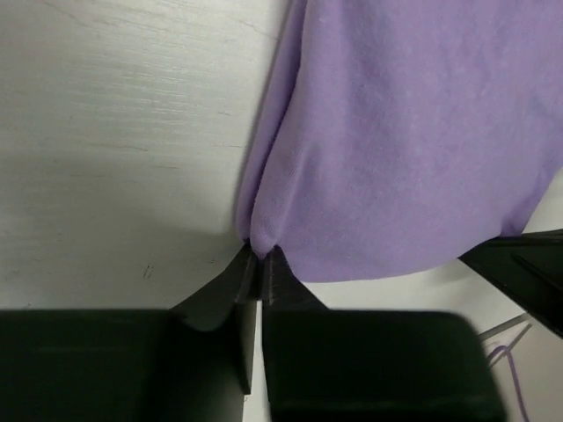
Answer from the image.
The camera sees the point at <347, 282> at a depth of 8.0 in.
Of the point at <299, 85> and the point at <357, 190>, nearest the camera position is the point at <299, 85>.
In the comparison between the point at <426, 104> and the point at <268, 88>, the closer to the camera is the point at <268, 88>.
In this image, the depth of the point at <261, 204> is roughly 5.0 in.
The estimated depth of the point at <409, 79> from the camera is 5.0 in.
